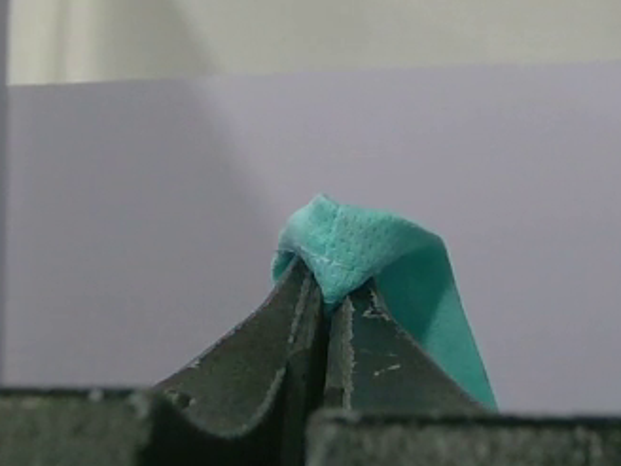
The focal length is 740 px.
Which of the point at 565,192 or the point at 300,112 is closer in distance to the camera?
the point at 565,192

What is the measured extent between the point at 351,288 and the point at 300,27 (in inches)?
29.41

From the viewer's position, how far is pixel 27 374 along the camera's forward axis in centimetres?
90.8

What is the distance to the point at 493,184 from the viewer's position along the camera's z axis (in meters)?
0.667

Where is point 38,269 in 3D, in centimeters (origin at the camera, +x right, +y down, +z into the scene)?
(-32.0, 4.2, 90.7)

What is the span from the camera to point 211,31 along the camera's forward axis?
2.904 feet

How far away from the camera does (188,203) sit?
81.5cm

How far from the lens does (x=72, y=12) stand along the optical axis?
99.1 centimetres

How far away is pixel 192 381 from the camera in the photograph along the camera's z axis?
85 millimetres

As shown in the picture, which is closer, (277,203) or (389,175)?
(389,175)

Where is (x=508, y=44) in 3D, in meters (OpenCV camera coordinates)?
(0.197, -0.187, 0.713)

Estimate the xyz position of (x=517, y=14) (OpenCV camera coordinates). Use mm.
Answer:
(206, -217, 710)

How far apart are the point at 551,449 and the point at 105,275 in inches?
34.06

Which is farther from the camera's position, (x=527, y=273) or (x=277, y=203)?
(x=277, y=203)

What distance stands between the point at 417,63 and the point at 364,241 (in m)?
0.664

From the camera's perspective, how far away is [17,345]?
36.07 inches

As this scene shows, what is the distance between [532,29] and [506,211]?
0.623 feet

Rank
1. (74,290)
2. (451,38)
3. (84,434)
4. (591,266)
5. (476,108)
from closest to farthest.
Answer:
(84,434), (591,266), (476,108), (451,38), (74,290)

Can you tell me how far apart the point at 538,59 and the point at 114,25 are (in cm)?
54.9

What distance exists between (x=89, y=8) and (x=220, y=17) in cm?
21.0

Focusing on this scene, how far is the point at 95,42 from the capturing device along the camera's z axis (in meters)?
0.971

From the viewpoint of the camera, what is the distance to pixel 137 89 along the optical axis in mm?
855

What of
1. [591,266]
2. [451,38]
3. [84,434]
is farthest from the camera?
[451,38]
